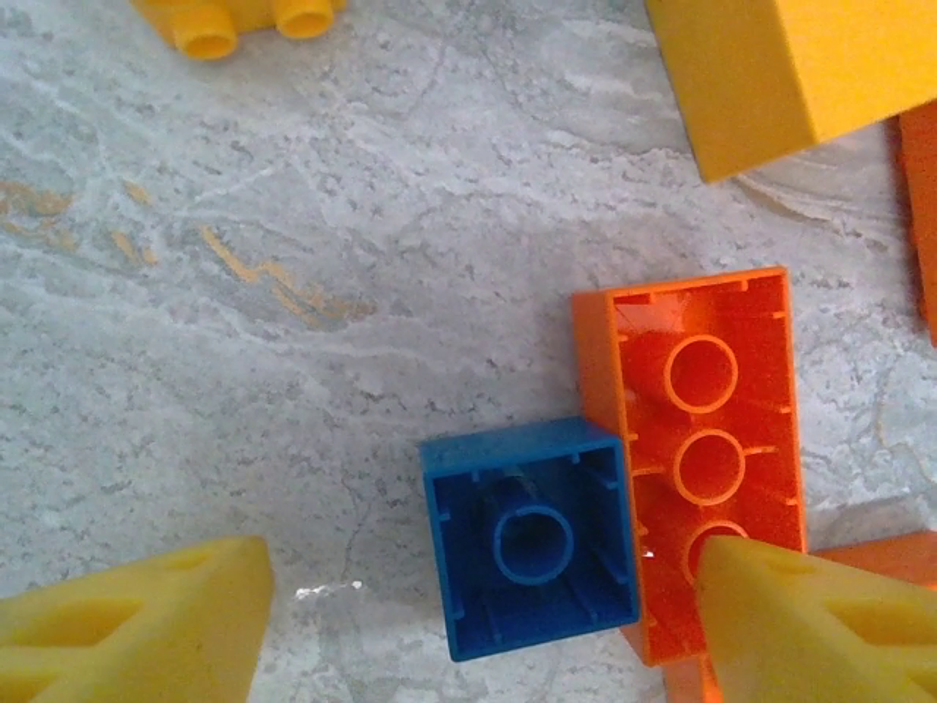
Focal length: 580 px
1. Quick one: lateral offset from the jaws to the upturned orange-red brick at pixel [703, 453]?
3.9 cm to the right
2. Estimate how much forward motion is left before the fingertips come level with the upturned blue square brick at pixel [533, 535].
0.7 cm
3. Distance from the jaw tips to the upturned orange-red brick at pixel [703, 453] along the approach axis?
1.5 cm
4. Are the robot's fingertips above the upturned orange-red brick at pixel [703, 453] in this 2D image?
no
